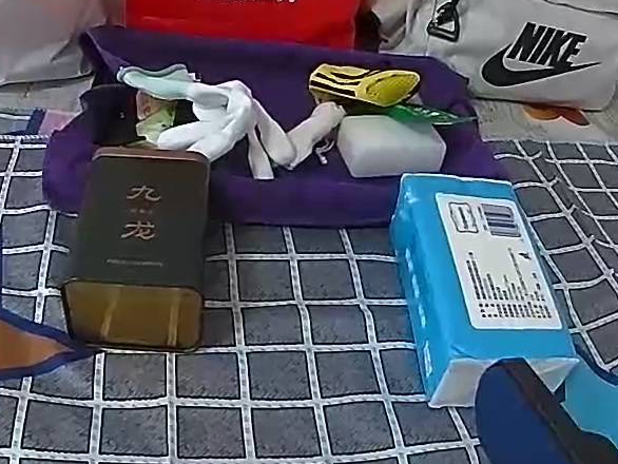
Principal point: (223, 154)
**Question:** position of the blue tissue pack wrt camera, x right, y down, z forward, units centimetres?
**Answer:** (16.1, 6.2, 36.8)

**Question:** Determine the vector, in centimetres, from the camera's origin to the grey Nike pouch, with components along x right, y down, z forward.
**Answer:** (31.1, -15.9, 59.1)

